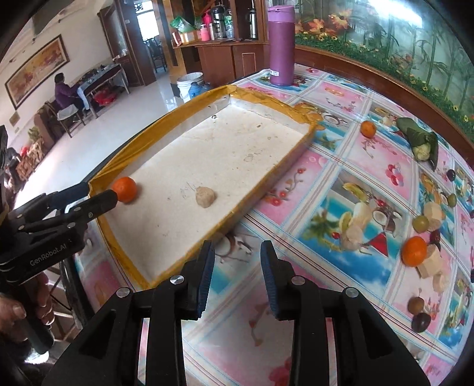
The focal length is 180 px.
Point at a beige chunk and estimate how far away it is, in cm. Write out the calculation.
Location: (204, 194)
Edge pixels: (195, 197), (215, 197)
Size in pixels = 215 − 195 = 20 px
Real size ≈ 2.2 cm
Depth = focal length × real size / size in pixels = 180 × 2.2 / 20 = 19.8 cm
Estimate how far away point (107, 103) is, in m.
2.616
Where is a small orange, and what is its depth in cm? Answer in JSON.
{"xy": [124, 186], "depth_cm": 20.6}
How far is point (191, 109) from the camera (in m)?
0.269
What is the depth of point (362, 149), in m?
0.236
